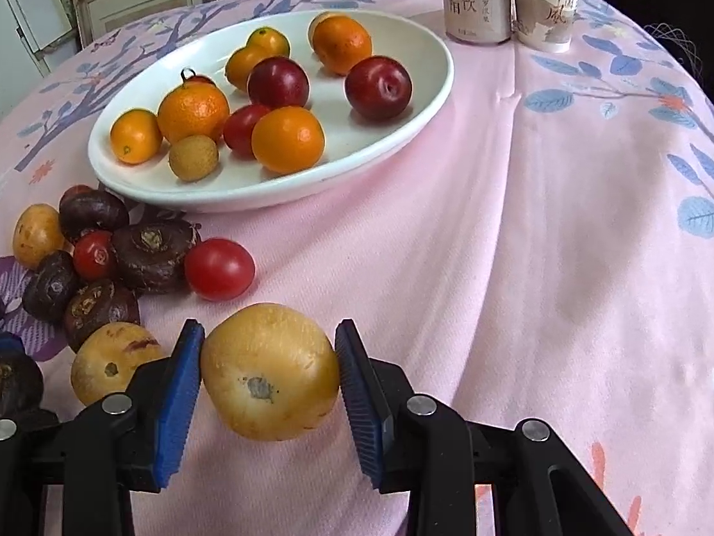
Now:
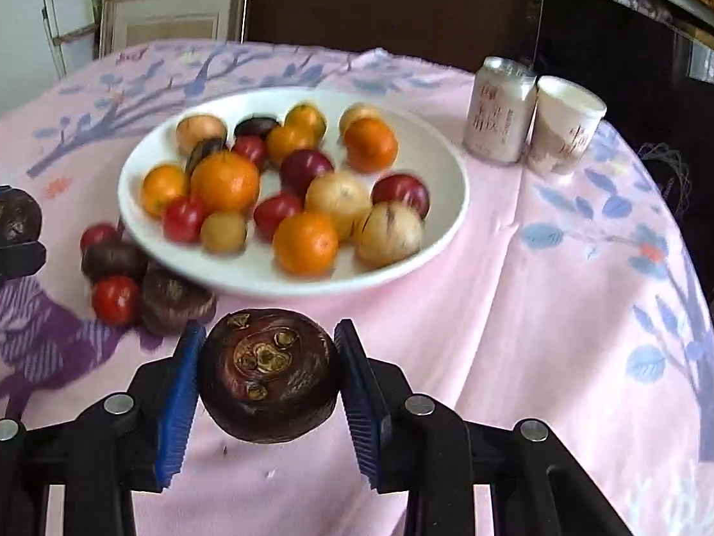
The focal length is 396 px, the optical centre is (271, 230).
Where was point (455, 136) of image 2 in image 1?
[436, 27]
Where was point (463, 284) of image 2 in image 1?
[470, 160]
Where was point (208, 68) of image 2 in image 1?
[179, 30]
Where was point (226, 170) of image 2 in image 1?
[188, 97]
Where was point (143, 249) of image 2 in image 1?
[115, 195]
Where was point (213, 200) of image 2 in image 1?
[179, 129]
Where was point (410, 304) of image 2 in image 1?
[412, 189]
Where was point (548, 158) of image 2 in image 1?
[538, 27]
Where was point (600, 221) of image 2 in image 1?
[610, 80]
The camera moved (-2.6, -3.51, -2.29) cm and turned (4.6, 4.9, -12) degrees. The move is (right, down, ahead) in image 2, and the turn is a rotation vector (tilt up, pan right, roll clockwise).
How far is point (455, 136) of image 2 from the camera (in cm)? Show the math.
In image 1: (436, 27)
Lens distortion: too large to triangulate
Depth ≈ 37.4 cm
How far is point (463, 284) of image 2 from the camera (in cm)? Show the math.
In image 1: (470, 160)
Lens distortion: too large to triangulate
Depth ≈ 22.9 cm
